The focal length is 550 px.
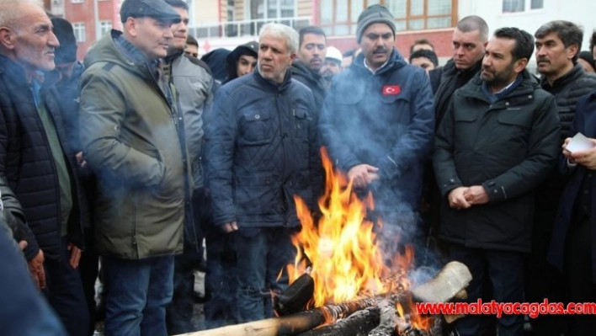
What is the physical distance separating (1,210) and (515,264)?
369cm

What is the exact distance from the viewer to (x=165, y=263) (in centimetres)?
407

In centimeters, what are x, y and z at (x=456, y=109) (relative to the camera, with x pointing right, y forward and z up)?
(135, 462, 50)

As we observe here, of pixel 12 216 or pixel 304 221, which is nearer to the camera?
pixel 12 216

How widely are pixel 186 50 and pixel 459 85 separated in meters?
3.05

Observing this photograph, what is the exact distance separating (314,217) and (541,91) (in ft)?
7.03

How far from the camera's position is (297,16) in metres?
29.1

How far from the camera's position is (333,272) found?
3.95m

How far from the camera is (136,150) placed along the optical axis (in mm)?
3697

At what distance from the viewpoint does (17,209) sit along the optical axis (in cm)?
295

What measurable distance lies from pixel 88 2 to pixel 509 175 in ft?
85.1

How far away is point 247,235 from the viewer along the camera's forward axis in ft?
15.1

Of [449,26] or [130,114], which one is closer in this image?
[130,114]

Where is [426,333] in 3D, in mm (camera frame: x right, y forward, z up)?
(865, 3672, -1111)

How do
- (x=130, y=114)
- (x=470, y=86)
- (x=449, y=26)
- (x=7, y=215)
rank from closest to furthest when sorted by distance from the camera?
(x=7, y=215) → (x=130, y=114) → (x=470, y=86) → (x=449, y=26)

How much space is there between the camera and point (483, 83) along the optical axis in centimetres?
457

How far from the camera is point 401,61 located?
16.0 ft

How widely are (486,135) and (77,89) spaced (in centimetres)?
315

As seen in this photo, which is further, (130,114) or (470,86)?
(470,86)

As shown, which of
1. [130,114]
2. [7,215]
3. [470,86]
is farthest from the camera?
[470,86]

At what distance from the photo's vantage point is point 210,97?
16.3 ft

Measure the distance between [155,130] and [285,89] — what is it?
139 cm

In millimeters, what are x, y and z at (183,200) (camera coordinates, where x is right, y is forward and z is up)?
(-839, 3980, -240)
